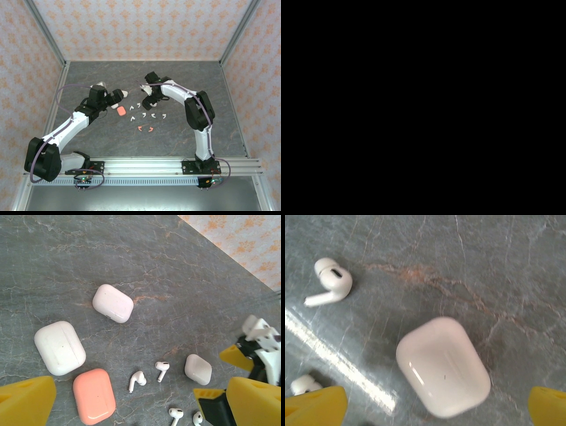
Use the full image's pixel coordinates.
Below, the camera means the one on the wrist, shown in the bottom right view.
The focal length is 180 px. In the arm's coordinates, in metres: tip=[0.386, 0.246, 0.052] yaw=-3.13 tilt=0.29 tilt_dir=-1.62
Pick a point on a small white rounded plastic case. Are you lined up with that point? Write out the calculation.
Small white rounded plastic case: at (443, 368)
Spot straight below the gripper: (436, 383)
Offset right in the picture ~ 0.004 m
Offset up in the picture ~ 0.009 m
Picture right, in the arm's axes = (cos(yaw), sin(yaw)) = (cos(-3.13), sin(-3.13)) = (-1.000, -0.012)
Picture up, in the arm's axes = (-sin(yaw), cos(yaw)) = (0.012, -1.000)
Move = offset right * picture right + offset up * picture up = 0.004 * (-1.000, -0.012) + 0.009 * (0.012, -1.000) = (-0.004, -0.009) m
Target = tip + move = (0.386, 0.246) + (-0.004, -0.009) = (0.382, 0.237) m
Distance to move = sqrt((-0.004)**2 + (-0.009)**2) = 0.010 m
Lined up (within 0.02 m)? 0.010 < 0.02, so yes
